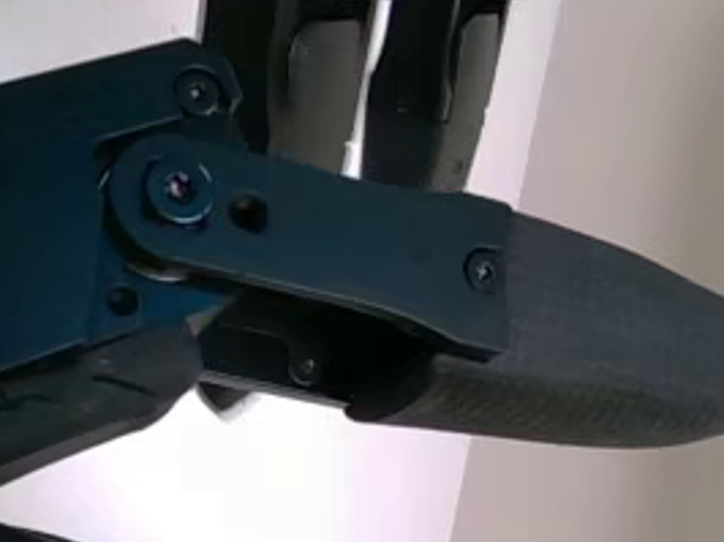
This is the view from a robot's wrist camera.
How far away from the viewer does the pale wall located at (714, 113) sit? Close to 102.4 cm.
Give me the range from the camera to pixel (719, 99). 103.0 cm, roughly.
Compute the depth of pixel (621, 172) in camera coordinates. Around 103.8 cm.
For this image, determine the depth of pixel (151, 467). Depth: 33.4 cm.
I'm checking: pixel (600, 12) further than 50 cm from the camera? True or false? true
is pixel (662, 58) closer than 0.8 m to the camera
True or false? false
